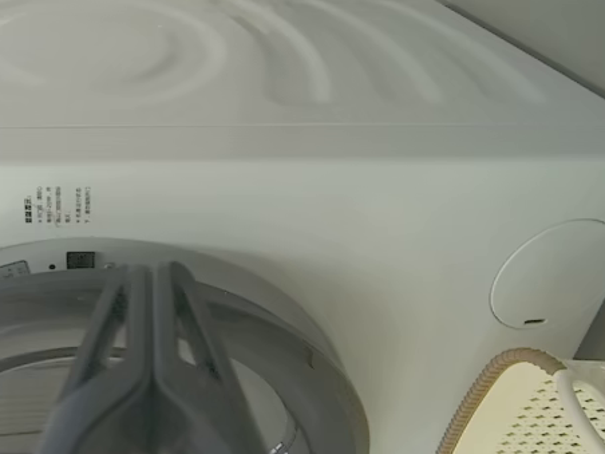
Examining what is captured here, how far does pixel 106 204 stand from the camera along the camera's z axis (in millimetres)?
376

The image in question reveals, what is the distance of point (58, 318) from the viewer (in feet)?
1.23

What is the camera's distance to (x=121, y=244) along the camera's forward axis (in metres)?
0.39

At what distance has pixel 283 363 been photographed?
0.44 meters

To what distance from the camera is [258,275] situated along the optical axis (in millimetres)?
437

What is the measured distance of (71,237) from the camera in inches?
14.99

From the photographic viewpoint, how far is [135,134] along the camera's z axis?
1.276 feet
